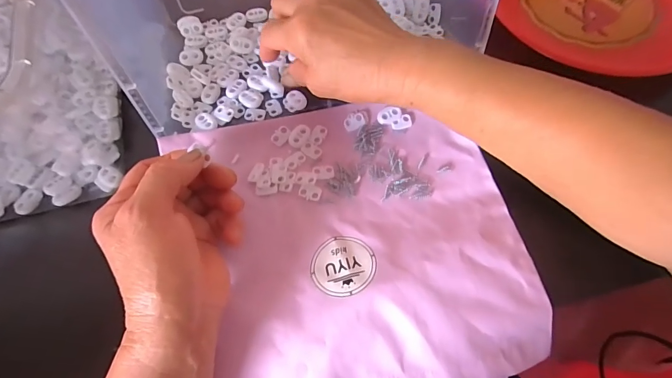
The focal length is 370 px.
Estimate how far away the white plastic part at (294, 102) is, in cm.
33.4
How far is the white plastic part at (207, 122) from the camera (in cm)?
32.5
